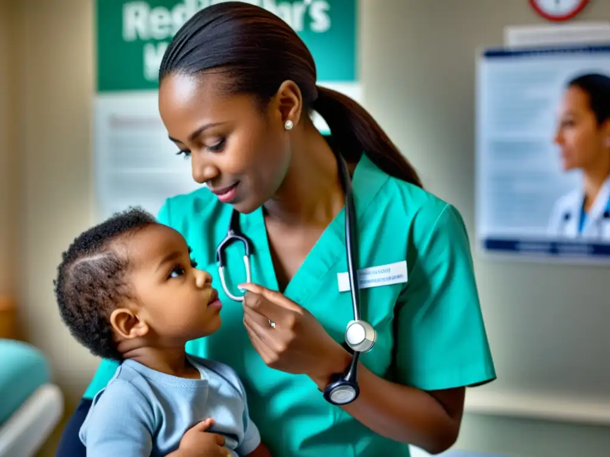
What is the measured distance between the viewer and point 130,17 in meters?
1.86

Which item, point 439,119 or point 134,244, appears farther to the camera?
point 439,119

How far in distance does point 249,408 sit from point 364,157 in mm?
538

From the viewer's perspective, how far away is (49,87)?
1.95 metres

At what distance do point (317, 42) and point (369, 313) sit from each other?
3.33 feet

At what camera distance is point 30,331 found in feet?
6.63

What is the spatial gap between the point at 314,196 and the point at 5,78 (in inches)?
56.1

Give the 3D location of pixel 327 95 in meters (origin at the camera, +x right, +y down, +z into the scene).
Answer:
(0.04, -0.26, 1.11)

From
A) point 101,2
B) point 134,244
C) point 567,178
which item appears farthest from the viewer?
point 101,2

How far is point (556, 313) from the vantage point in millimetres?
1605

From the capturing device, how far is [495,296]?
164 cm

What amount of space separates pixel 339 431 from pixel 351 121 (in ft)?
1.95

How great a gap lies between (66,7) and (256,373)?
152 cm

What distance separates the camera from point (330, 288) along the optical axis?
105 centimetres

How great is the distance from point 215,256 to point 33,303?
1.23 m

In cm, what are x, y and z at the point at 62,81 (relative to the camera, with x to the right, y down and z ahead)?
(-83, -50, 194)

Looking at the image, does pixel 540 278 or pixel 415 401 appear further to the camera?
pixel 540 278

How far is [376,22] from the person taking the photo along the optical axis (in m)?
1.67

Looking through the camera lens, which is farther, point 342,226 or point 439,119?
point 439,119

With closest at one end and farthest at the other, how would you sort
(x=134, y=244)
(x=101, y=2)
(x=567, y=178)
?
(x=134, y=244) < (x=567, y=178) < (x=101, y=2)

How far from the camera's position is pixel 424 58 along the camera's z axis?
164 centimetres

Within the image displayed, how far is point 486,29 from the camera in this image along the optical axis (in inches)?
62.6

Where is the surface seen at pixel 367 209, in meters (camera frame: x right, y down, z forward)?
(0.12, -0.04, 1.09)
